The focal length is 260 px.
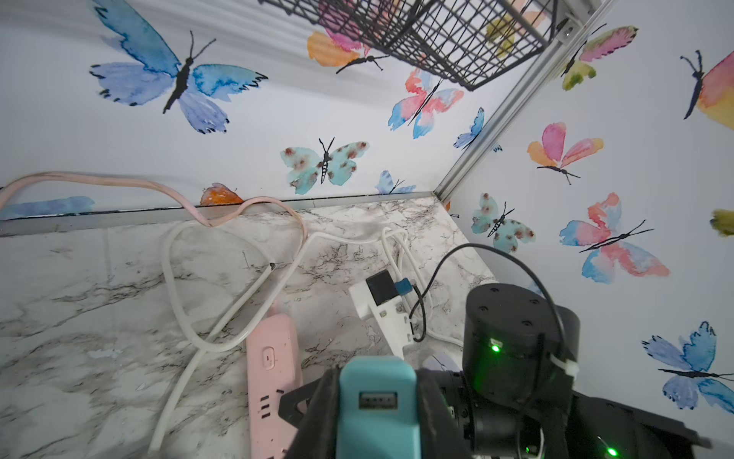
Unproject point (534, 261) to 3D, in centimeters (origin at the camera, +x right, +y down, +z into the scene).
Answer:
(36.4, 5.6, 57.1)

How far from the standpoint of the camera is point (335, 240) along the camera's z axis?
1.352 ft

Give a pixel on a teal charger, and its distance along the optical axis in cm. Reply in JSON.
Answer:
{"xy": [377, 421], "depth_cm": 7.8}

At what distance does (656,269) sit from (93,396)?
2.410 ft

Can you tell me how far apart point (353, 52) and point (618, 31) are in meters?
0.47

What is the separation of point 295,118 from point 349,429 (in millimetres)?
332

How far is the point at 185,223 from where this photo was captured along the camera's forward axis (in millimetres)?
313

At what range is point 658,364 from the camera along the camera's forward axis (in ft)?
1.44

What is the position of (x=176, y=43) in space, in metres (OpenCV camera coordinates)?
(-0.168, -0.154, 0.222)

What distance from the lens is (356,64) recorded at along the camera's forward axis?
31.8cm

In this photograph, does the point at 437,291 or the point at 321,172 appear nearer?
the point at 321,172

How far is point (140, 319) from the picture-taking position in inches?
9.54

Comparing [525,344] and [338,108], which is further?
[338,108]

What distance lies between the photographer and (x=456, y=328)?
0.42 metres

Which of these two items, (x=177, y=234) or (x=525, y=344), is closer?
(x=525, y=344)

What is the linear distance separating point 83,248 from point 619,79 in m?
0.78

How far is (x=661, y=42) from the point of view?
397 mm

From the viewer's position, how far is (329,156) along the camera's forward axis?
40.6cm
